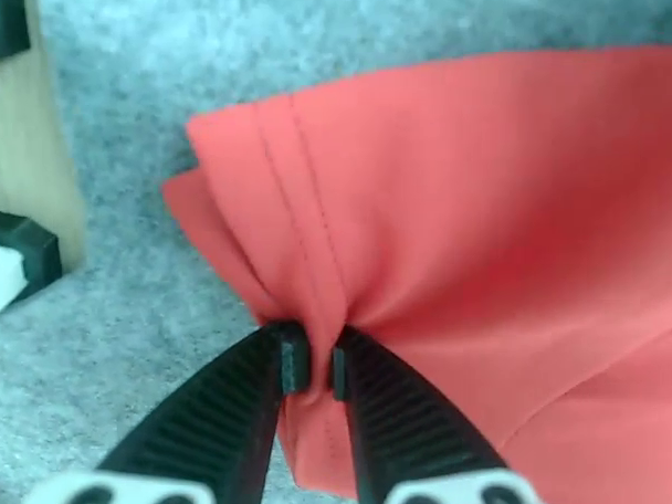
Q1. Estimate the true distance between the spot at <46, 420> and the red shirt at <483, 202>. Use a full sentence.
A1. The red shirt at <483, 202> lies at a distance from the spot at <46, 420> of about 135mm.

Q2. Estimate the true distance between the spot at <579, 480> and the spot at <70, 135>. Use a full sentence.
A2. The spot at <70, 135> lies at a distance from the spot at <579, 480> of about 151mm.

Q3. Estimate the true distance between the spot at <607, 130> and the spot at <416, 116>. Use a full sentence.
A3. The spot at <416, 116> lies at a distance from the spot at <607, 130> of about 32mm.

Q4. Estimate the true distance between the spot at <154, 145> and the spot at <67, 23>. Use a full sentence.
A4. The spot at <67, 23> lies at a distance from the spot at <154, 145> of about 23mm.

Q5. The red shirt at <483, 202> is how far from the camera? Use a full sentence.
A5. The red shirt at <483, 202> lies at roughly 93mm from the camera.

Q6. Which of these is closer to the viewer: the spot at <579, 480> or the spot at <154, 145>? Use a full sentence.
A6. Comparing the spot at <579, 480> with the spot at <154, 145>, the nearer to the camera is the spot at <154, 145>.

